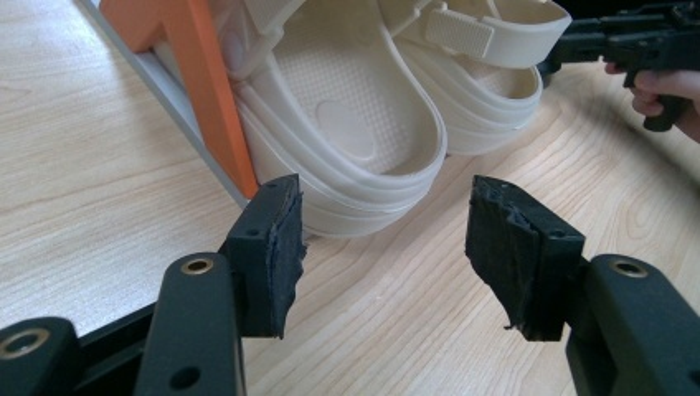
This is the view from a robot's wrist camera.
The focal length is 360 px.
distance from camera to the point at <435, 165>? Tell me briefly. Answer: The distance from the camera to the point at <435, 165> is 160 mm.
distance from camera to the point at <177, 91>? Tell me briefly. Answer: The distance from the camera to the point at <177, 91> is 194 mm.
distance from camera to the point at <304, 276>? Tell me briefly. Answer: The distance from the camera to the point at <304, 276> is 183 mm.
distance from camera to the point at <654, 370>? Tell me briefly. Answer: The distance from the camera to the point at <654, 370> is 47 mm.
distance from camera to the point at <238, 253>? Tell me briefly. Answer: The distance from the camera to the point at <238, 253> is 73 mm.
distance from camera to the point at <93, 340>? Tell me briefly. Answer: The distance from the camera to the point at <93, 340> is 61 mm.
